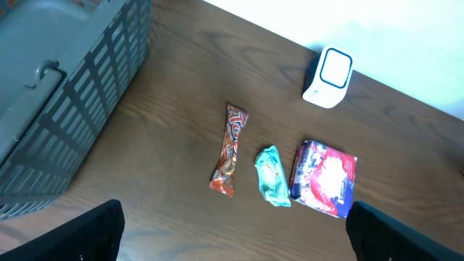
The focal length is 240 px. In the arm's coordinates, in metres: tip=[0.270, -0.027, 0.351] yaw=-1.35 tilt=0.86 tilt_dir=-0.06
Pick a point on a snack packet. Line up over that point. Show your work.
Snack packet: pixel (272, 182)
Going straight down, the gripper lands at: (169, 216)
Gap right in the picture: about 0.189 m
Gap up in the picture: about 0.066 m
Picture right, in the arm's axes = (cos(yaw), sin(yaw)) = (cos(-1.35), sin(-1.35)) = (0.219, -0.976)
Picture up, in the arm's axes = (-sin(yaw), cos(yaw)) = (0.976, 0.219)
Move = gap right * picture right + gap up * picture up = 0.189 * (0.219, -0.976) + 0.066 * (0.976, 0.219) = (0.106, -0.170) m
Target = tip + move = (0.270, -0.027) + (0.106, -0.170) = (0.376, -0.197) m
Distance to move = sqrt(0.106^2 + (-0.170)^2) = 0.200 m
Lined up before moving (within 0.02 m)? 0.200 >= 0.02, so no
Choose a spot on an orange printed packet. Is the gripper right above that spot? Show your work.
Orange printed packet: pixel (221, 183)
Going straight down, the gripper lands at: (169, 216)
Gap right in the picture: about 0.088 m
Gap up in the picture: about 0.060 m
Picture right, in the arm's axes = (cos(yaw), sin(yaw)) = (cos(-1.35), sin(-1.35)) = (0.219, -0.976)
Picture up, in the arm's axes = (-sin(yaw), cos(yaw)) = (0.976, 0.219)
Move = gap right * picture right + gap up * picture up = 0.088 * (0.219, -0.976) + 0.060 * (0.976, 0.219) = (0.078, -0.073) m
Target = tip + move = (0.270, -0.027) + (0.078, -0.073) = (0.348, -0.100) m
Distance to move = sqrt(0.078^2 + (-0.073)^2) = 0.107 m
Lined up (within 0.02 m)? 0.107 >= 0.02, so no
